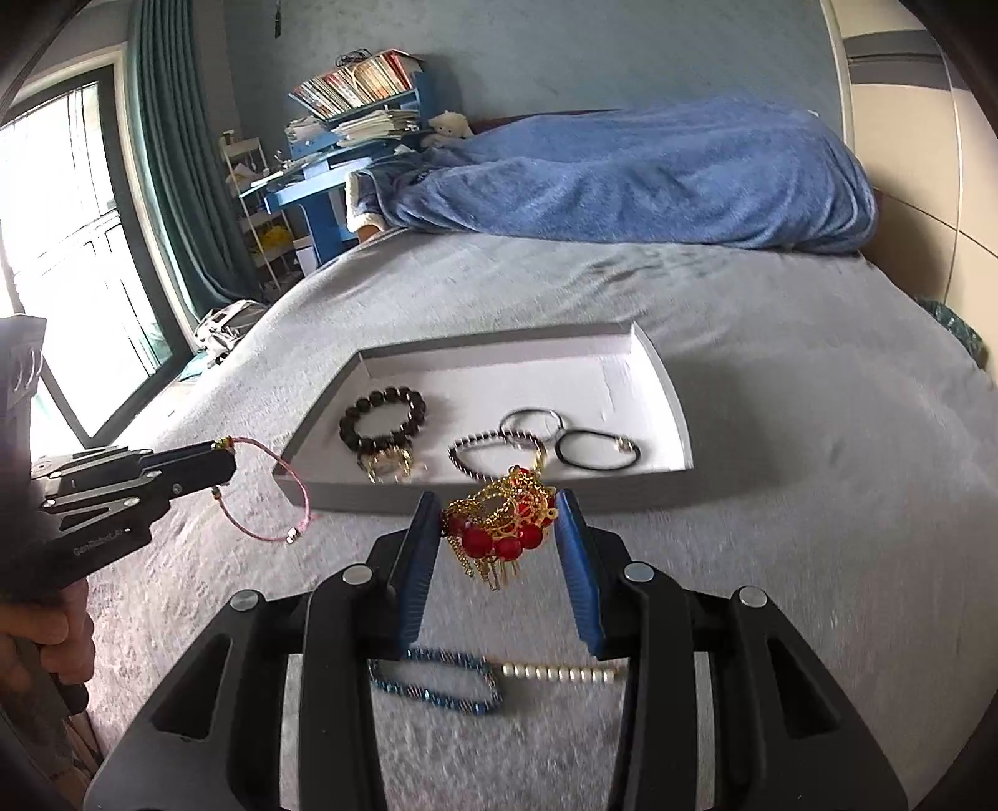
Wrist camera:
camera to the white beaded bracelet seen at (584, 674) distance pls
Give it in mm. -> 151 millimetres
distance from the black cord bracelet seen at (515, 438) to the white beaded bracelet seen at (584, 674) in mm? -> 180 millimetres
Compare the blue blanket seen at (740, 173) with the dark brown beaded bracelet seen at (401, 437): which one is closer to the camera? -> the dark brown beaded bracelet
